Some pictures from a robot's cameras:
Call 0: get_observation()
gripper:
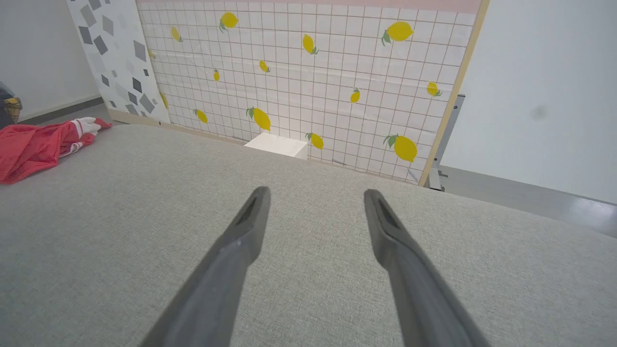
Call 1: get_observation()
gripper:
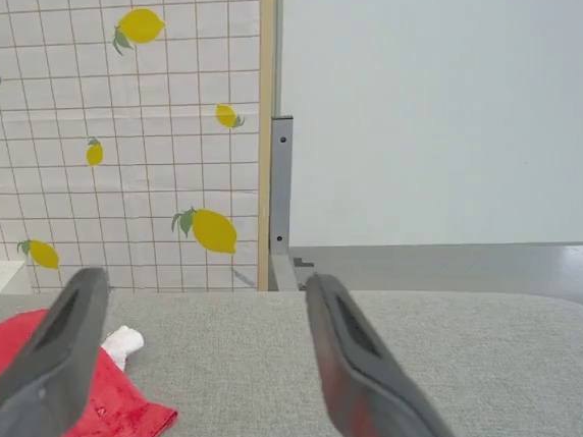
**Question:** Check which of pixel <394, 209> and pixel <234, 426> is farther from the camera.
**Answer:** pixel <394, 209>

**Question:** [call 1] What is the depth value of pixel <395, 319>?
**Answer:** roughly 16.3 inches

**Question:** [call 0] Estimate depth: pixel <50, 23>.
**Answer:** roughly 52.5 inches

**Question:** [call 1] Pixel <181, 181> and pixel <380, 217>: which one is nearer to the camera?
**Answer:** pixel <181, 181>

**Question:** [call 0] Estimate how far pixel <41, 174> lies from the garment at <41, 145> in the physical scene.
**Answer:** roughly 2.2 inches

